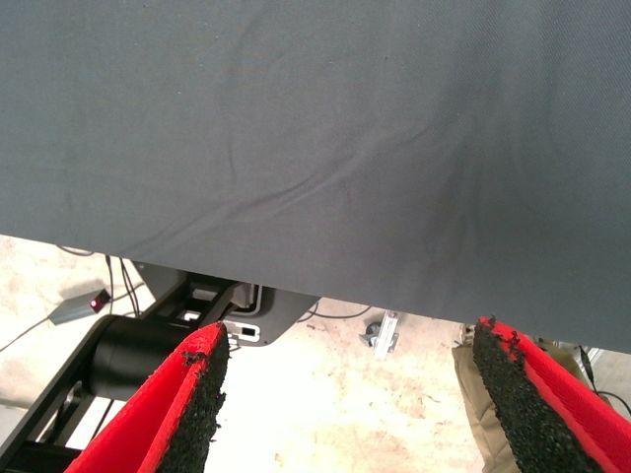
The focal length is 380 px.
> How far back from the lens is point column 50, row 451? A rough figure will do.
About 0.42 m
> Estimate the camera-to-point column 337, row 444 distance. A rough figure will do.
About 1.44 m
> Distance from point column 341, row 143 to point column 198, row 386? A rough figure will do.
About 0.18 m
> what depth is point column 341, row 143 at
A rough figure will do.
About 0.23 m
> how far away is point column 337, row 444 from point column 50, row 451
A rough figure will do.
About 1.23 m
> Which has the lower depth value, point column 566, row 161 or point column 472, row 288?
Point column 566, row 161
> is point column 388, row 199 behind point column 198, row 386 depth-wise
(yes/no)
Yes
